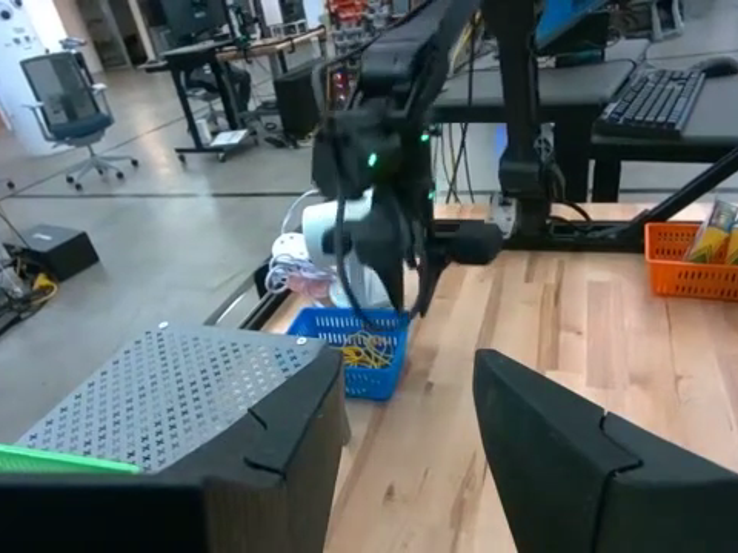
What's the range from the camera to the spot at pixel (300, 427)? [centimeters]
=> Roughly 6.8 cm.
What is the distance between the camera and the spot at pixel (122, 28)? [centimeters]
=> About 590.5 cm.
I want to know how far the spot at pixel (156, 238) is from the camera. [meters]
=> The spot at pixel (156, 238) sits about 3.354 m away.
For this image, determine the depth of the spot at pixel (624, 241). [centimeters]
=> About 76.1 cm.
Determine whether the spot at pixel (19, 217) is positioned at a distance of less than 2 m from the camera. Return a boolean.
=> false
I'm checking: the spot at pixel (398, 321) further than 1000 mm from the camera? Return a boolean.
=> false
